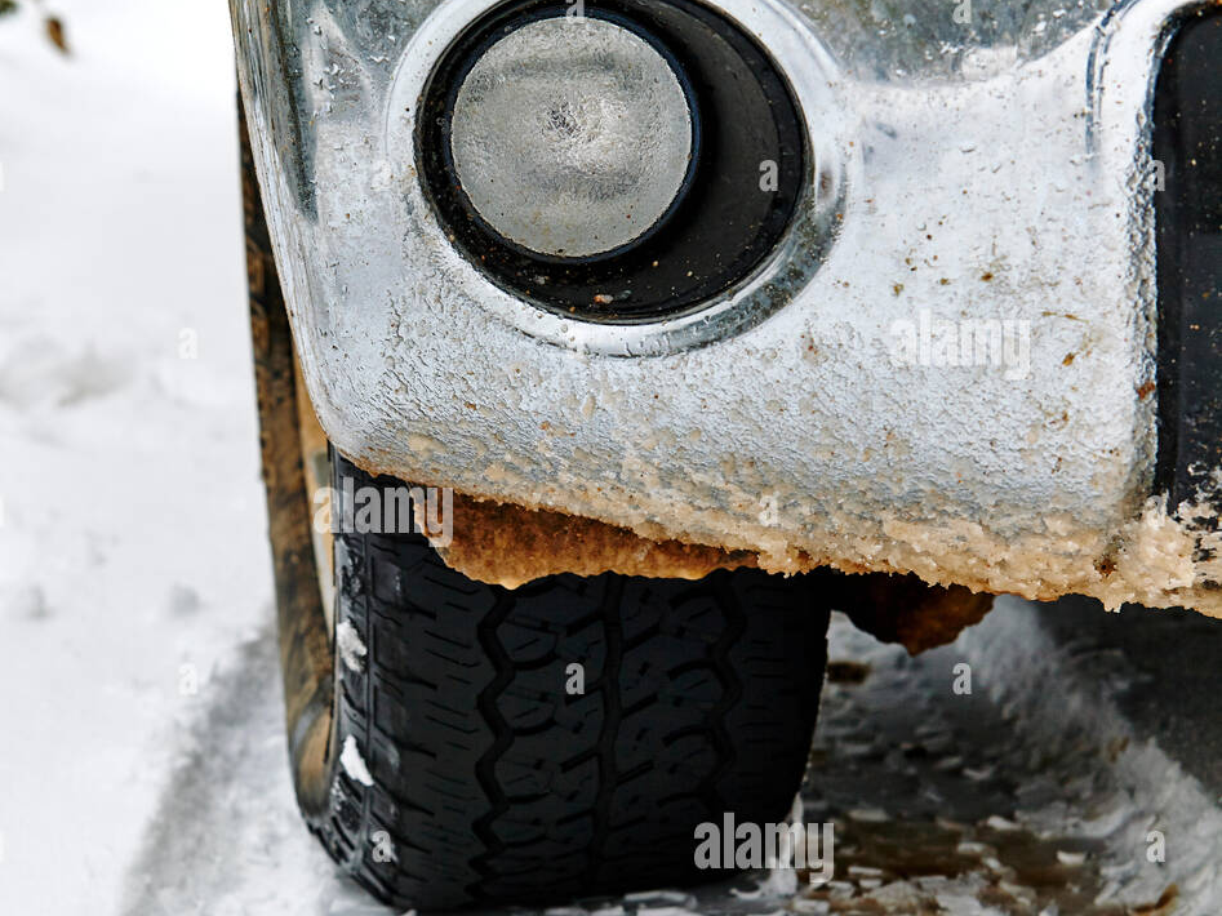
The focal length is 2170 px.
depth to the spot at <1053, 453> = 892 millimeters
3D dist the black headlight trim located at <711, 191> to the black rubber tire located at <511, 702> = 335 millimeters
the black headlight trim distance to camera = 912 millimeters
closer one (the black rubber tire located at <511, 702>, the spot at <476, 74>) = the spot at <476, 74>
